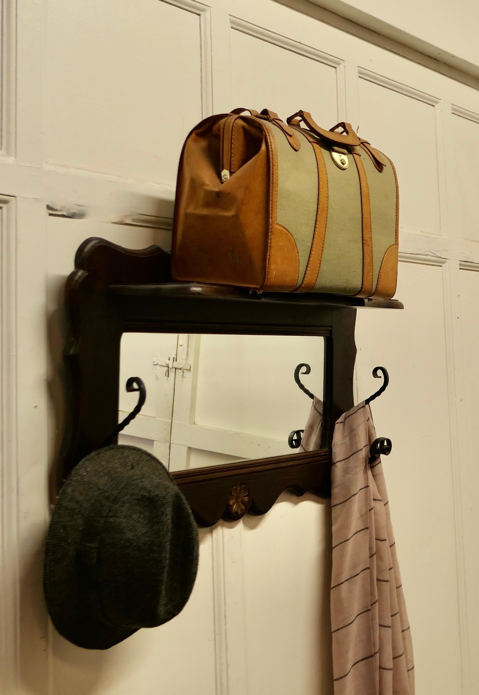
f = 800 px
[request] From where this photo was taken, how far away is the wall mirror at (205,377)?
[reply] about 4.6 ft
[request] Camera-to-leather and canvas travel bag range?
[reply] about 4.1 ft
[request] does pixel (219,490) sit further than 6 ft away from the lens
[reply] no
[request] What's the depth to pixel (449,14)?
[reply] about 6.3 ft
